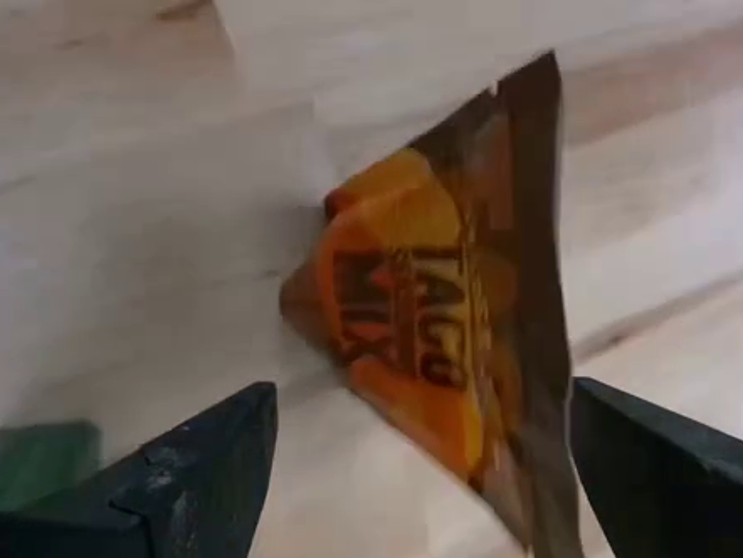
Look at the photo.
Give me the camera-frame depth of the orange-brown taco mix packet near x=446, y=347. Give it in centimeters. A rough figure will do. 11
